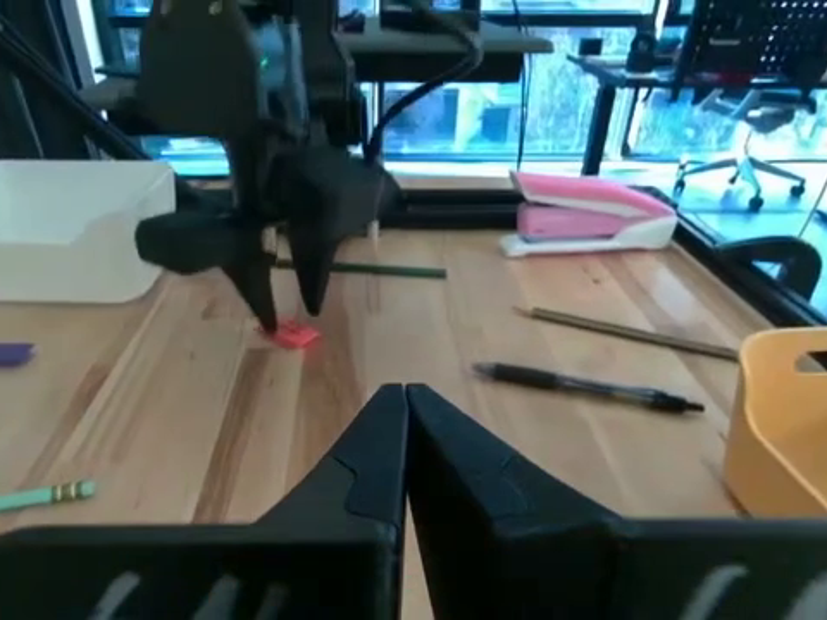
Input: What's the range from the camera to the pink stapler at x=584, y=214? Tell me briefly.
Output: In camera coordinates, the pink stapler at x=584, y=214 has a depth of 52.5 cm.
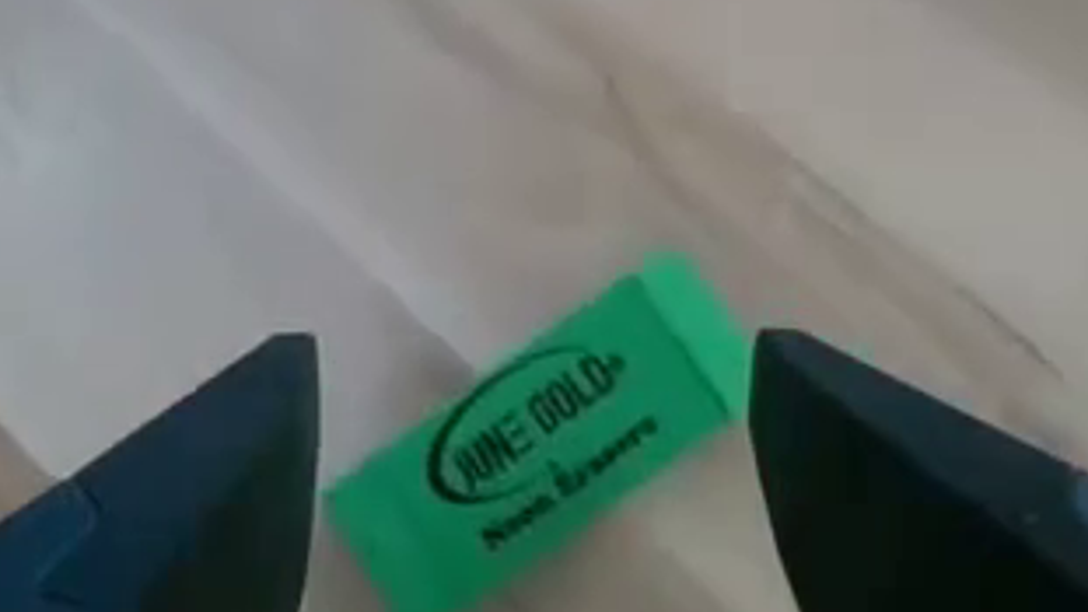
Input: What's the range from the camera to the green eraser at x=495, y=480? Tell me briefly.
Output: In camera coordinates, the green eraser at x=495, y=480 has a depth of 12.7 cm.
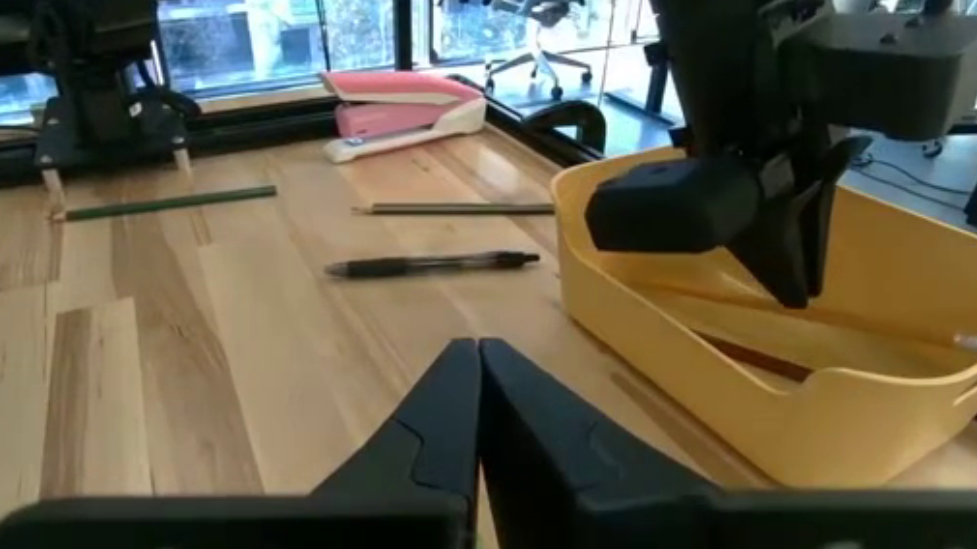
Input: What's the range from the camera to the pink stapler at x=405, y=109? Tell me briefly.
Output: In camera coordinates, the pink stapler at x=405, y=109 has a depth of 58.9 cm.
